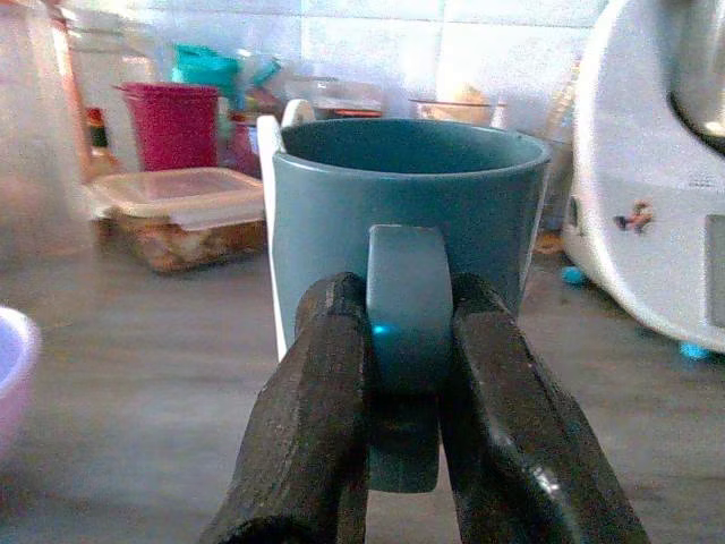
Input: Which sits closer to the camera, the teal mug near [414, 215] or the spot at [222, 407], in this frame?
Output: The teal mug near [414, 215] is in front.
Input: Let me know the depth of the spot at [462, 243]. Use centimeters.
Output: Maybe 9.7 cm.
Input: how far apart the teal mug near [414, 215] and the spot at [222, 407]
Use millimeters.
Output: roughly 181 mm
